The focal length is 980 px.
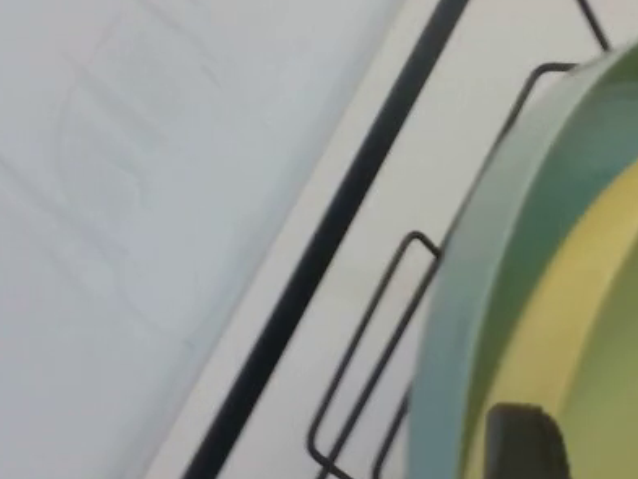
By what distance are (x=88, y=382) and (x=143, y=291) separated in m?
0.050

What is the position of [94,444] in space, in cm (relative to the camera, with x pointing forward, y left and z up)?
(48.0, 10.7, -9.9)

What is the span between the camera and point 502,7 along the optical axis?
1.745ft

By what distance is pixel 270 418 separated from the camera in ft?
1.574

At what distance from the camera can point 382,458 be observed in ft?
1.380

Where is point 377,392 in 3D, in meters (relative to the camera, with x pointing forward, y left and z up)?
(0.447, -0.027, -0.070)

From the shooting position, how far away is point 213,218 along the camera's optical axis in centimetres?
50.8

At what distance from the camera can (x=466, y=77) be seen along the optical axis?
0.521 m

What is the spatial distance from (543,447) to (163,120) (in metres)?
0.401

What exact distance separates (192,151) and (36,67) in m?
0.090

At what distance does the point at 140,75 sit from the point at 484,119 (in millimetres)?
169

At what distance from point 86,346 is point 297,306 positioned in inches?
7.11

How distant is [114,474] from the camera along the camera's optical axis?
0.490 meters

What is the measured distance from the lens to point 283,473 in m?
0.456

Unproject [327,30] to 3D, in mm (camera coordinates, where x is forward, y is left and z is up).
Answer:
(544, -5, 115)

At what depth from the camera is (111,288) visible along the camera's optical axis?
474 millimetres

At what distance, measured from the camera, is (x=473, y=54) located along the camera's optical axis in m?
0.526

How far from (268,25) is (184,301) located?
14.9 cm
